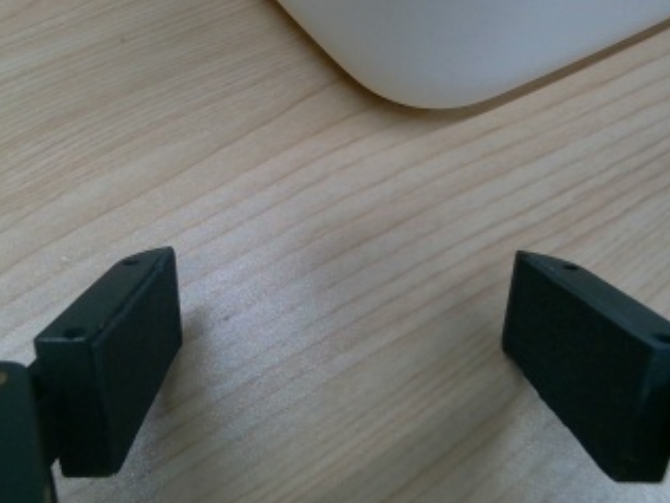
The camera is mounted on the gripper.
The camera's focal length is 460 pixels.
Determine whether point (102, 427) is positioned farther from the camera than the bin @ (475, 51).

No

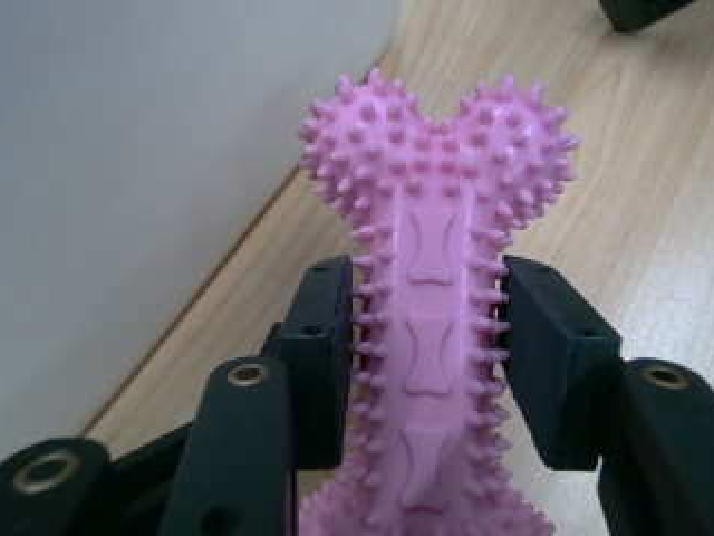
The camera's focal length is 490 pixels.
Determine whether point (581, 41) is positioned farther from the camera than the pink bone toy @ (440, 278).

Yes

